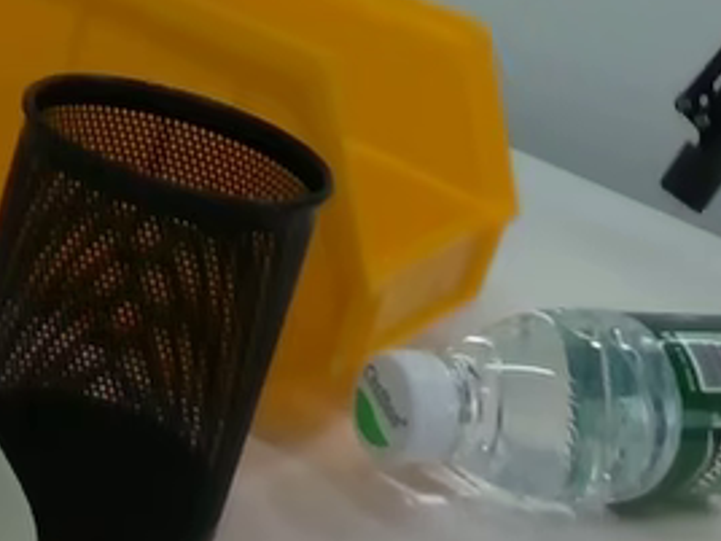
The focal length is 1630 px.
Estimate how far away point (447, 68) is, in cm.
59.9
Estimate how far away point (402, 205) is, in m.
0.604
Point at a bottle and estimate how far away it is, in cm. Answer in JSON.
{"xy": [612, 405], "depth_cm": 49.9}
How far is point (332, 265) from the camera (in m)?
0.483
